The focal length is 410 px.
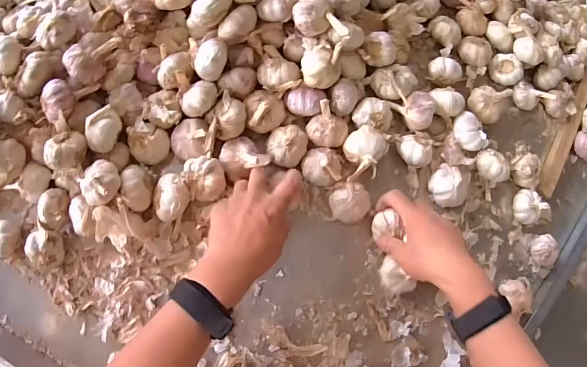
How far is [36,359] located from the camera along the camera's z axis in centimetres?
43.4

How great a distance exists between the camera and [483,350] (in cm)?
33.0

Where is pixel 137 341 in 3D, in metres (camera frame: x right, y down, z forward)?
(-0.138, 0.132, 0.315)

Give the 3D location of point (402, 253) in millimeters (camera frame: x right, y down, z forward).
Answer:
(119, 75, 427)

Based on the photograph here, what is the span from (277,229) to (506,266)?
1.220 feet

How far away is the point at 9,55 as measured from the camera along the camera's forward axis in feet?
1.350

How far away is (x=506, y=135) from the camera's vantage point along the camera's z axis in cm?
59.3

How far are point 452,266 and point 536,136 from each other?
38.4cm

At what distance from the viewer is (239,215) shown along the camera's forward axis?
0.410m

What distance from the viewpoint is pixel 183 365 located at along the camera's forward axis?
1.045ft

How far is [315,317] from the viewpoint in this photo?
496 millimetres

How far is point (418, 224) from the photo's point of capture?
427 mm

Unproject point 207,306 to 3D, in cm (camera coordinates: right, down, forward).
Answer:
(-8.0, 11.0, 35.2)

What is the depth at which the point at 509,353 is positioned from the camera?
310 millimetres
